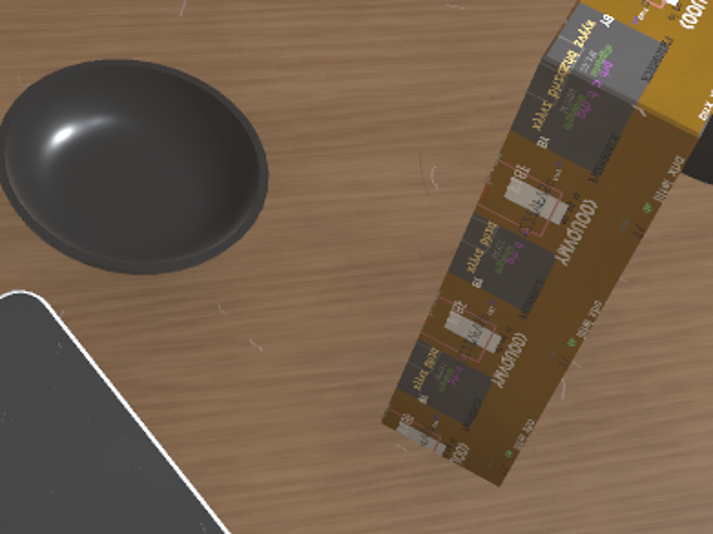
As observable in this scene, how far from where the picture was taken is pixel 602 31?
447 millimetres

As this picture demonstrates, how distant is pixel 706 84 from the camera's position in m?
0.444

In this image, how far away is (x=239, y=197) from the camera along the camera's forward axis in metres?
0.593

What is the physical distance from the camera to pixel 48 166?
592 millimetres

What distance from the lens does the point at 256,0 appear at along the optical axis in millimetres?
666

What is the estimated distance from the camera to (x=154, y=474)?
1.731ft

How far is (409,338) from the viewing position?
0.589m
